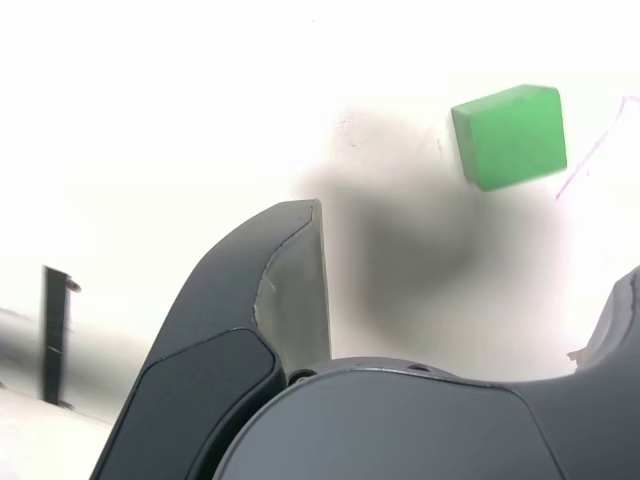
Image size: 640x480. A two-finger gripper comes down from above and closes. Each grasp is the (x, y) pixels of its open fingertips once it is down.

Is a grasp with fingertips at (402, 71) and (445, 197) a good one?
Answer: No

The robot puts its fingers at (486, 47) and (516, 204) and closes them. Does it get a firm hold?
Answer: Yes

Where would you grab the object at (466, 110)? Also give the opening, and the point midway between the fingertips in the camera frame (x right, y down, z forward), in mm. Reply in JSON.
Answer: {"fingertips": [[482, 63], [512, 194]], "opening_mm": 74, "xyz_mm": [98, -58, 209]}

